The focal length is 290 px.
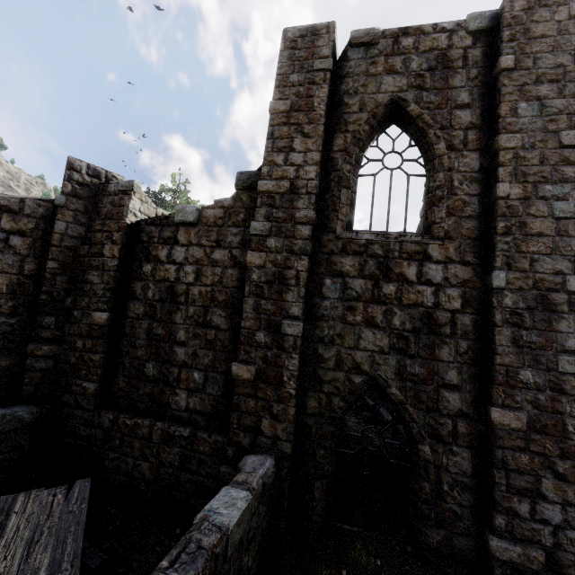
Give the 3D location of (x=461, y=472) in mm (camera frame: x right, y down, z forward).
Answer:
(3066, 3256, 5070)

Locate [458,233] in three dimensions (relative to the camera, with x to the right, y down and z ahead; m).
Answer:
(3.37, -1.07, 5.67)

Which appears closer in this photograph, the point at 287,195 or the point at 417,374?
the point at 417,374

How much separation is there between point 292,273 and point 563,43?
6.76 m

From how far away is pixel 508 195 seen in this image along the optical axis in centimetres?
525

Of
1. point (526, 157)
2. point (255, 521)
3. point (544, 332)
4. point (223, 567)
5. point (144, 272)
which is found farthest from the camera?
point (144, 272)

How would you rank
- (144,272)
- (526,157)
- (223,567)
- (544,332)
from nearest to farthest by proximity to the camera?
(223,567), (544,332), (526,157), (144,272)

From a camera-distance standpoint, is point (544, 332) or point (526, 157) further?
point (526, 157)

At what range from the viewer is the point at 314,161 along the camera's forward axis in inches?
245

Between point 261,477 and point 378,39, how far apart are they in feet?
30.8

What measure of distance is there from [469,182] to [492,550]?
638 cm

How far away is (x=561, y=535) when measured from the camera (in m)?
4.41

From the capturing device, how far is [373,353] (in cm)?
564

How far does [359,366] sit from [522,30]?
24.1 feet

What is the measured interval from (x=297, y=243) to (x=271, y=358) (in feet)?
7.90

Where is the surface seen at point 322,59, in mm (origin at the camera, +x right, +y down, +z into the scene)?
(809, -5189, 6551)

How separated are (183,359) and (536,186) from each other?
309 inches

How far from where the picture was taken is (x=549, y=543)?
443cm

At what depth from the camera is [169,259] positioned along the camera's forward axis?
7039mm

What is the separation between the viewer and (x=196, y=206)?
23.0ft

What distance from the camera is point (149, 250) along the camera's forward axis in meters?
7.22

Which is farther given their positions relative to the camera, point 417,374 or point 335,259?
point 335,259

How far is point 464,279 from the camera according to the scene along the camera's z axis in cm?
552
